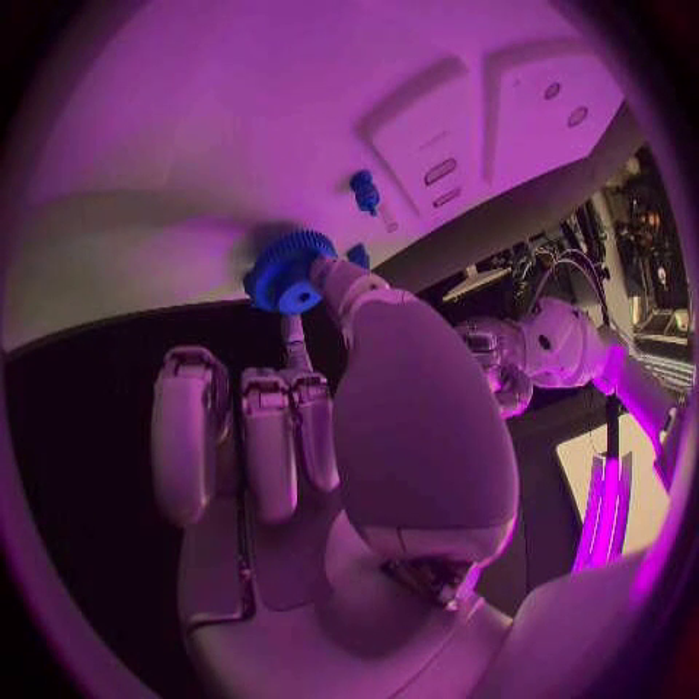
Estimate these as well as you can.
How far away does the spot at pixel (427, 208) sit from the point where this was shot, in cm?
about 14.0 cm
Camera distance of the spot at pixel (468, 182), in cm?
about 11.7 cm
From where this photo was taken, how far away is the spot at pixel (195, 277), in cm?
about 11.3 cm
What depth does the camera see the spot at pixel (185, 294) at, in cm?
about 12.3 cm
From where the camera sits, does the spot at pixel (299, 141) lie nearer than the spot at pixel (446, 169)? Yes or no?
yes
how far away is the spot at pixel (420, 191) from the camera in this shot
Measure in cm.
about 11.5 cm
